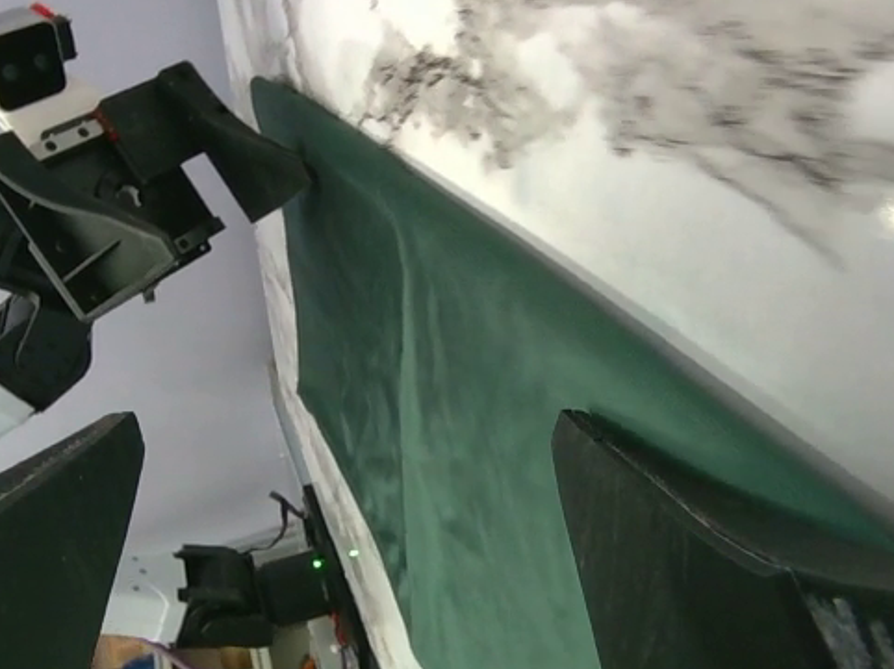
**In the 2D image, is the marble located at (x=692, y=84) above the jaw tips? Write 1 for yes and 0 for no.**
1.

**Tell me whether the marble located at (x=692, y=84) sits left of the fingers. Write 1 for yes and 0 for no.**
0

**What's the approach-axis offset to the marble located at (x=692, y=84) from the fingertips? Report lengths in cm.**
Roughly 1.3 cm.

